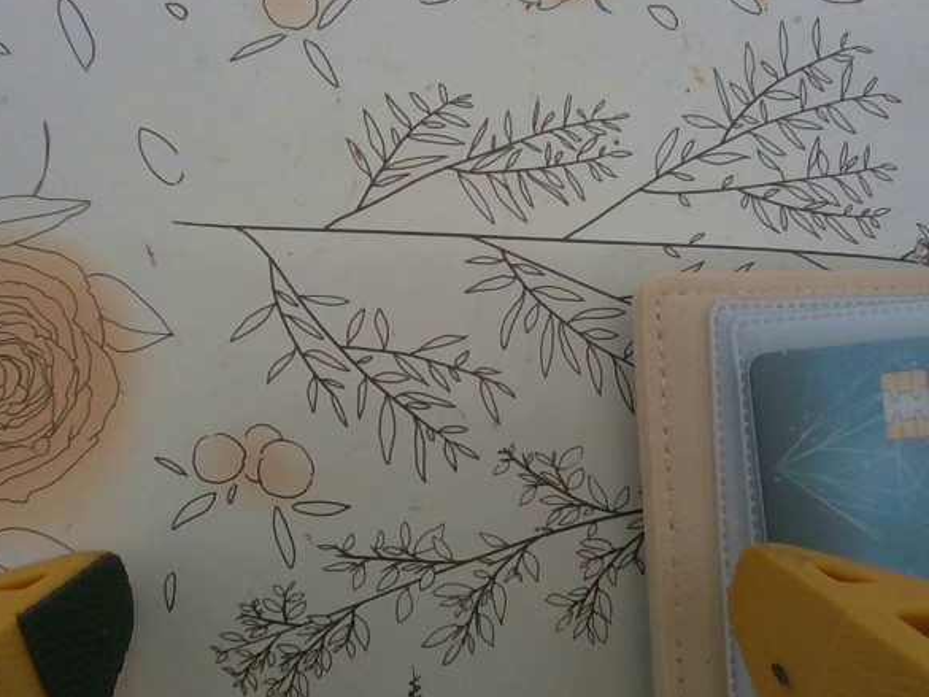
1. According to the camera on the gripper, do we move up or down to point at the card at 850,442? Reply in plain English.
Pointing the TCP at the card at 850,442 means moving it in the image up.
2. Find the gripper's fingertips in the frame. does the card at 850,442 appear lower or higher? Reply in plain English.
The card at 850,442 is higher in the frame.
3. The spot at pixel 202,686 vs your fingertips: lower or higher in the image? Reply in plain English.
The spot at pixel 202,686 is lower in the image.
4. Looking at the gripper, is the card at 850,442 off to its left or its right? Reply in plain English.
With the gripper as reference, the card at 850,442 sits to the right.
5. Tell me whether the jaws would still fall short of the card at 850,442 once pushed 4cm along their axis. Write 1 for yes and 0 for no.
0
